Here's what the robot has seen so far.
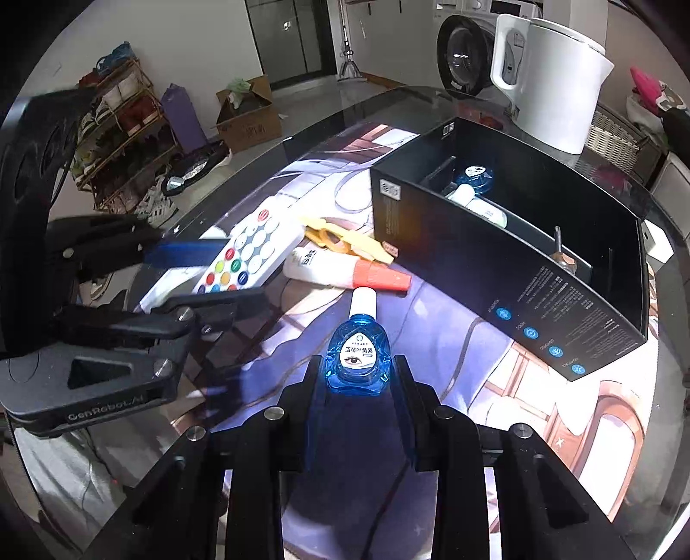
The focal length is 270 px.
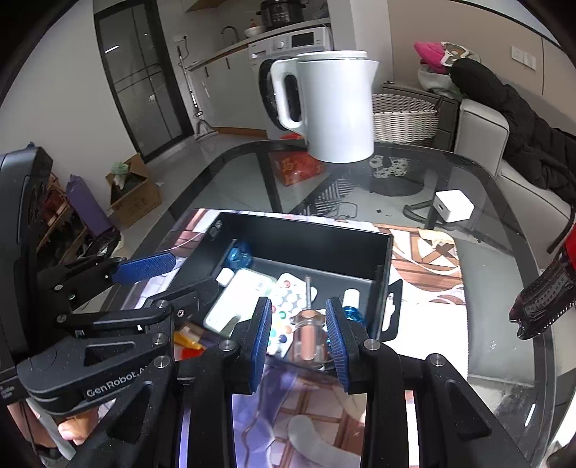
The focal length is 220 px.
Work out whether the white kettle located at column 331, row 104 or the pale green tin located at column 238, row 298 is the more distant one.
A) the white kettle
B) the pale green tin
A

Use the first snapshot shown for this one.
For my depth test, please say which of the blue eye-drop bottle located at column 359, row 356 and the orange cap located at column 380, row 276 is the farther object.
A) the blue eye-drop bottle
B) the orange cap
B

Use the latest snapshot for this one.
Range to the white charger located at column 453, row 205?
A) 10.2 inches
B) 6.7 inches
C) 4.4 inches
A

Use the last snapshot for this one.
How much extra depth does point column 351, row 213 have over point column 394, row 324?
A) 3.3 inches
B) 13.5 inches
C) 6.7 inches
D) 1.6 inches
C

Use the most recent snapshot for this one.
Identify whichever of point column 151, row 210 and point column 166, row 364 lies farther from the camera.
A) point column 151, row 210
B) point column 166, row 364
A

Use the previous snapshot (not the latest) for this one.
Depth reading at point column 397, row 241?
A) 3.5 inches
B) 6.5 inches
B

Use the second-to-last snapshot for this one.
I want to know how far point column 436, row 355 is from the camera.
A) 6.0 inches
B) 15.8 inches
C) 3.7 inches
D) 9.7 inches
A

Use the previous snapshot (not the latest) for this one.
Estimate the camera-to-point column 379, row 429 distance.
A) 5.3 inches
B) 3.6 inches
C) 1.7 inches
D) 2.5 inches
A

